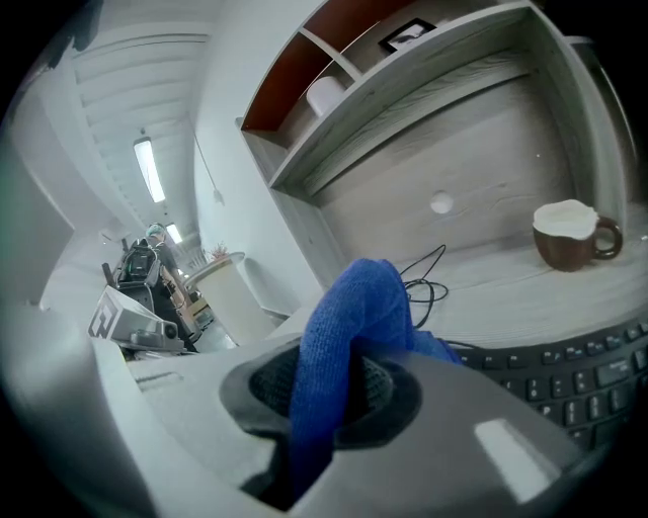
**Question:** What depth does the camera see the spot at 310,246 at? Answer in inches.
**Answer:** I'd say 16.2in.

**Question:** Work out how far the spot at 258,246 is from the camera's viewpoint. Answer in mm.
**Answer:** Maybe 1050mm.

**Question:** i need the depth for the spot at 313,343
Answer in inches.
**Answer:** Estimated at 2.9in.

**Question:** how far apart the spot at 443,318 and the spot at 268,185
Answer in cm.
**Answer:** 44.9cm

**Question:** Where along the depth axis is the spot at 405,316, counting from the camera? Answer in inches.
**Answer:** The spot at 405,316 sits about 4.0in away.

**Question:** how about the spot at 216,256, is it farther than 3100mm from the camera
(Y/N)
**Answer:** N

